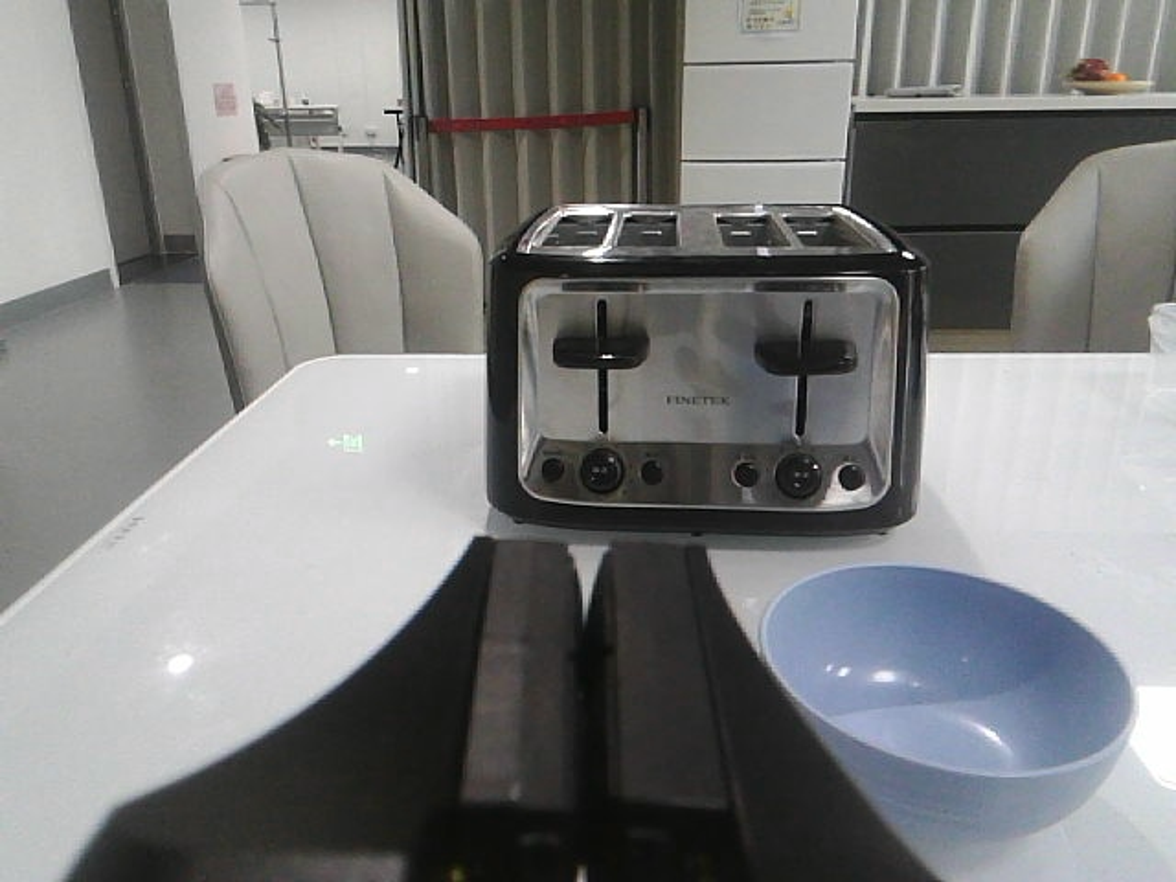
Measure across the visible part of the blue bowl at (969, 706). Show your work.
Physical span: about 13.1 cm
Opposite edges: (859, 566), (1064, 816)
Span in the image = sqrt((1064 - 859)^2 + (816 - 566)^2) = 323 px
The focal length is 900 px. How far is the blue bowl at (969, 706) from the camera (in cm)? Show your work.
Distance from the camera = focal length * physical span / span in the image = 900 * 13.1 / 323 = 36.5 cm
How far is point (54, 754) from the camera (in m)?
0.378
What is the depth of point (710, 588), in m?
0.103
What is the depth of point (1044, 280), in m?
1.576
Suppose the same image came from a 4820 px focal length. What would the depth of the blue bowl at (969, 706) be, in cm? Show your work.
Distance from the camera = focal length * physical span / span in the image = 4820 * 13.1 / 323 = 195.5 cm
